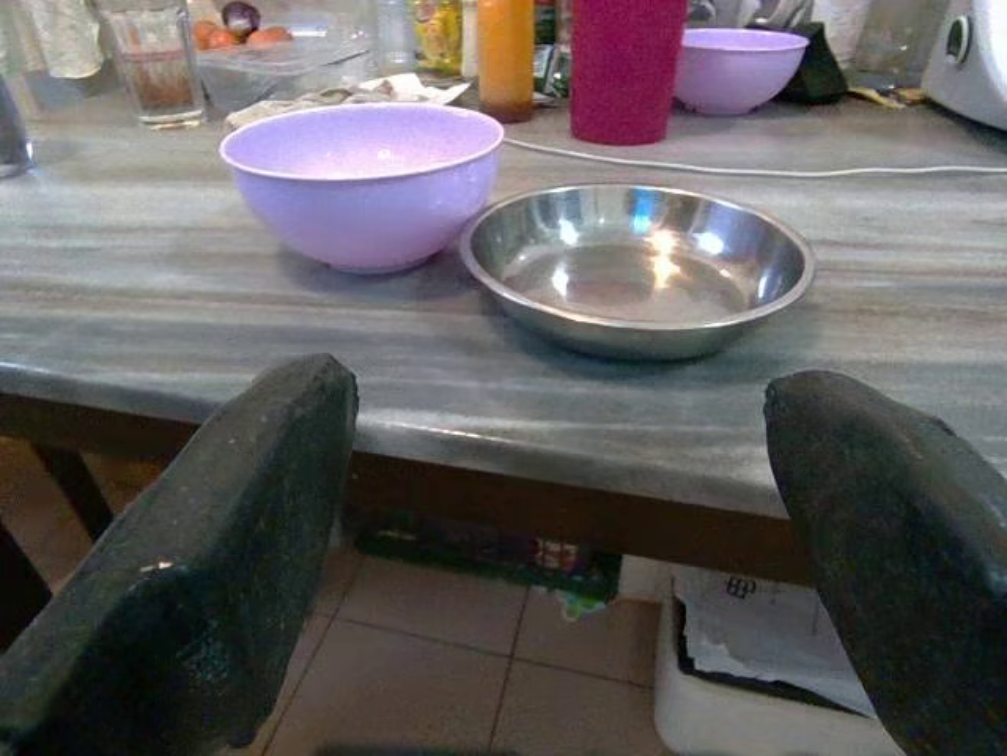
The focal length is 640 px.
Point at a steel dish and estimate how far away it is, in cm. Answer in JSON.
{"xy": [638, 268], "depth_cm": 32.2}
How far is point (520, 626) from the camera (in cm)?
95.8
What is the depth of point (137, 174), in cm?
47.8
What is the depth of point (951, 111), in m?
0.615
